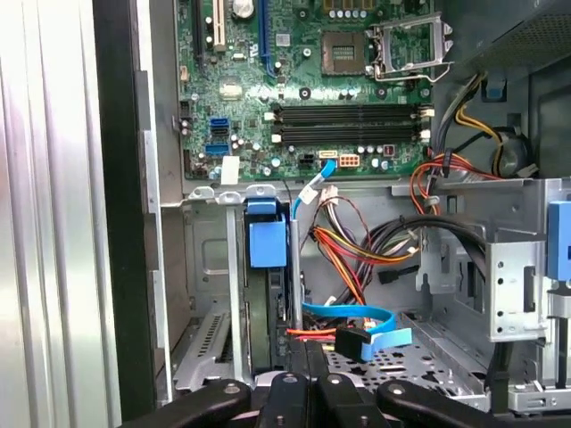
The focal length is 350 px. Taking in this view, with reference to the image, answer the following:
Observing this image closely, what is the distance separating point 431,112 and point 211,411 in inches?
12.62

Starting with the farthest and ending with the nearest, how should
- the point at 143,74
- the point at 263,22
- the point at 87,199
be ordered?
the point at 87,199 → the point at 263,22 → the point at 143,74

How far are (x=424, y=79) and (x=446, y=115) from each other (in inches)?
1.63

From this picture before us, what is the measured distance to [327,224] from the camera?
35.7 centimetres

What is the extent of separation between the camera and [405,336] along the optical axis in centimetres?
17.5

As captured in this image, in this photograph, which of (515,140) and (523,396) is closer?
(523,396)

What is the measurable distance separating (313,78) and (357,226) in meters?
0.154

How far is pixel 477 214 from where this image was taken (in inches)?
10.98

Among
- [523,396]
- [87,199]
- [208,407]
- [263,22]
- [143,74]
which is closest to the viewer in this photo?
[208,407]

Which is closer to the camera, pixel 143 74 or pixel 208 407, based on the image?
pixel 208 407

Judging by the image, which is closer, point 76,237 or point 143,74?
point 143,74

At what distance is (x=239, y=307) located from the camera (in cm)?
21.4

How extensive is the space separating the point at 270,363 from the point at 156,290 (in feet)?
0.269

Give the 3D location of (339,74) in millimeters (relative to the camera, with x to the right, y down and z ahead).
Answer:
(52, -139, 339)

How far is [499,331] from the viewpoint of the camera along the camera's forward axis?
214 mm

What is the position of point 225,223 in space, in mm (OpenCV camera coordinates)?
(-61, 5, 359)

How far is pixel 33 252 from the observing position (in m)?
0.356

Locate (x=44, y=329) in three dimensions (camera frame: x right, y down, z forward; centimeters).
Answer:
(-25.0, 11.5, 36.2)

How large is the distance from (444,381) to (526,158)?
0.815 ft

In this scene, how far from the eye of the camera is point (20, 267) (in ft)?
1.170

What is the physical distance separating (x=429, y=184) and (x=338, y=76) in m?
0.137

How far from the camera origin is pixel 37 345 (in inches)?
14.28

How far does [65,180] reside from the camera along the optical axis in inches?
13.92
